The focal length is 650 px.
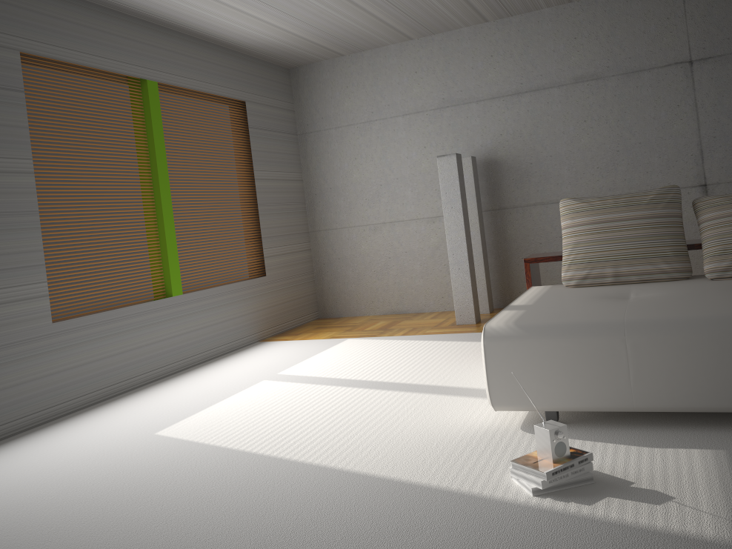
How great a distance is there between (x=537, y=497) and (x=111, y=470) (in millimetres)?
2154

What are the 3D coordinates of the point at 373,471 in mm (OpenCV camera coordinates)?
(32, 875, 2994)

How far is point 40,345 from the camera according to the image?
4.58 metres

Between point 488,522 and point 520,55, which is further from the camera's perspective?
point 520,55

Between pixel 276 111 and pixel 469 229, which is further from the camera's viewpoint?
pixel 276 111

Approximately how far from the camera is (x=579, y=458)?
8.54ft

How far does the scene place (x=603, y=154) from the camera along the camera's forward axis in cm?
668

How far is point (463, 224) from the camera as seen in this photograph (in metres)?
6.39

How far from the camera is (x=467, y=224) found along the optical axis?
651 cm

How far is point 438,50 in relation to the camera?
23.7 feet

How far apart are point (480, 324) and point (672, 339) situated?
346 cm

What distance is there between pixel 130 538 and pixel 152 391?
2.70m

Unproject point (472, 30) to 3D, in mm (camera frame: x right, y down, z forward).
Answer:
(1176, -2700, 7058)

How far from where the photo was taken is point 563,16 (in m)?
6.66

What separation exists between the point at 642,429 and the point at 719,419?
1.20 feet

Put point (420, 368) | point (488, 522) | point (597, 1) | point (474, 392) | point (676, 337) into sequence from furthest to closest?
point (597, 1), point (420, 368), point (474, 392), point (676, 337), point (488, 522)

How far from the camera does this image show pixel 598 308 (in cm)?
344

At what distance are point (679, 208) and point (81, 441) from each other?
4.06 m

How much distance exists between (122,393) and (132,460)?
1.80 m

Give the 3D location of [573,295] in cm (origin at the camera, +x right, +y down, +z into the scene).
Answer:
(126, 13, 399)

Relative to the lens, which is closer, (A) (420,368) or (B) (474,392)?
(B) (474,392)

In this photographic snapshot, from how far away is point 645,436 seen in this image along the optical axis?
3.01m

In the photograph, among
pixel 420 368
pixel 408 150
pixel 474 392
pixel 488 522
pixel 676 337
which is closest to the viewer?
pixel 488 522
